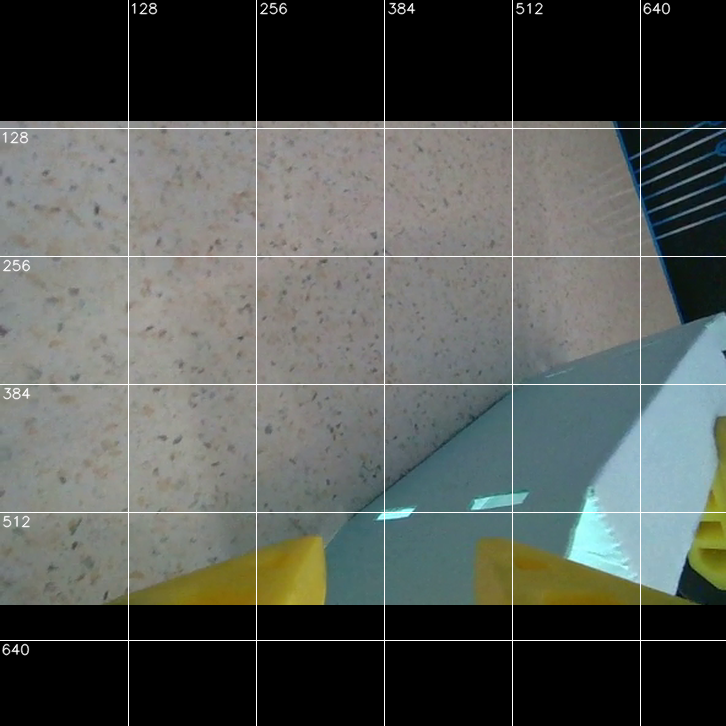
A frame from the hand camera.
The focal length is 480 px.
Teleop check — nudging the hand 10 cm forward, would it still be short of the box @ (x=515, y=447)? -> No
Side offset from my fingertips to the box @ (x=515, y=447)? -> Right by 4.3 cm
